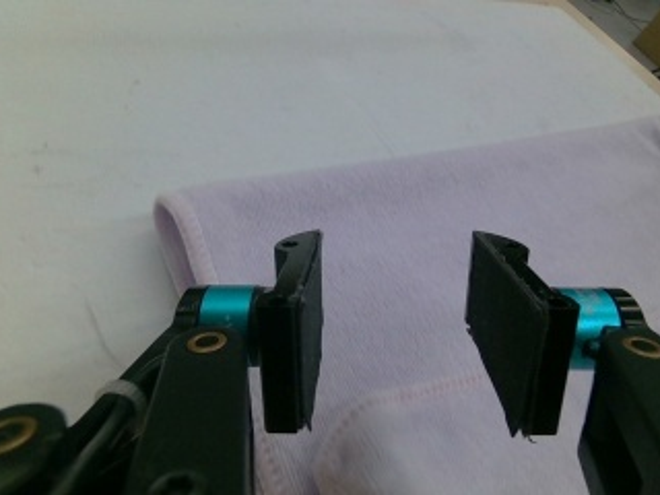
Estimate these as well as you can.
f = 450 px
depth check: the spot at pixel x=201, y=232 vs the cloth @ x=491, y=194, which is farther
Answer:
The cloth @ x=491, y=194
Which of these two is further from the camera: the spot at pixel x=196, y=355, the spot at pixel x=322, y=118?
Answer:
The spot at pixel x=322, y=118
Depth reading at the spot at pixel x=434, y=434?
Answer:
15 centimetres
